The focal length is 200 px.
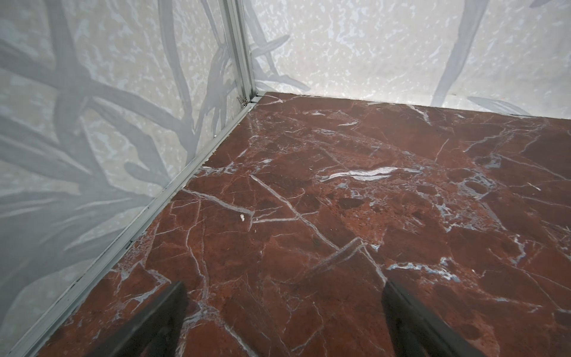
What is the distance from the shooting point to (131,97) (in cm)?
26.2

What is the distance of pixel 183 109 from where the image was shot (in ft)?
1.117

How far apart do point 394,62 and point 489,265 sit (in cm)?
32.4

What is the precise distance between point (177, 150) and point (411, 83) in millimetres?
435

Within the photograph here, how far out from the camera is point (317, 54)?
0.393m

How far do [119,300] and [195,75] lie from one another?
12.57 inches

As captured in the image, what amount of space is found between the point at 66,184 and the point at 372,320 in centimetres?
32.4

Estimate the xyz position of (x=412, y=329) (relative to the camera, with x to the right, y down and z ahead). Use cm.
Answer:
(4.6, 5.1, 7.2)

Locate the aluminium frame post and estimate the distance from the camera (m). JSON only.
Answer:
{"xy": [240, 49], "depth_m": 0.414}

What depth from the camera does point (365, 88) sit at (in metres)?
0.401

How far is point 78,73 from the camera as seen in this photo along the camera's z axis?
21.1 cm

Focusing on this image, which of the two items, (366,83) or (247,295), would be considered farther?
(366,83)

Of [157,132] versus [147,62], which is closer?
[147,62]

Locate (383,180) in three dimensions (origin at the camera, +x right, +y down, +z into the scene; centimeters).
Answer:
(12.1, 0.4, 24.4)

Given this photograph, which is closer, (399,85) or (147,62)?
(147,62)

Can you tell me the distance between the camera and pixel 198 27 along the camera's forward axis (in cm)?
33.5

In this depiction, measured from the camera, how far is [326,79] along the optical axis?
416 mm

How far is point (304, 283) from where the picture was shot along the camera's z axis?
6.81 inches
